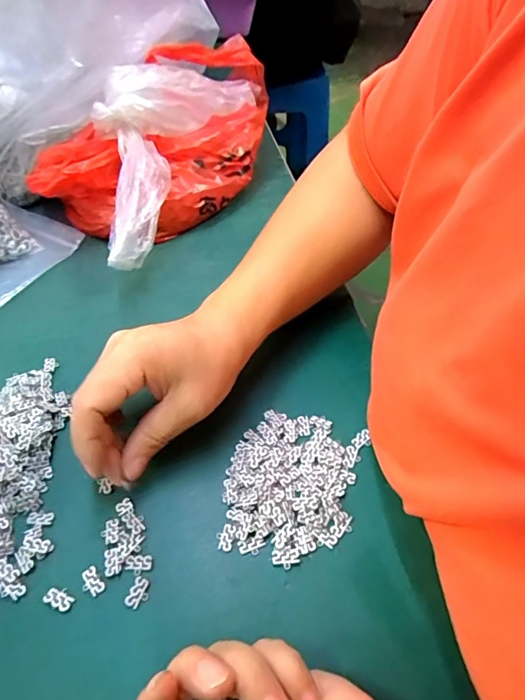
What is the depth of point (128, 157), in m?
0.38
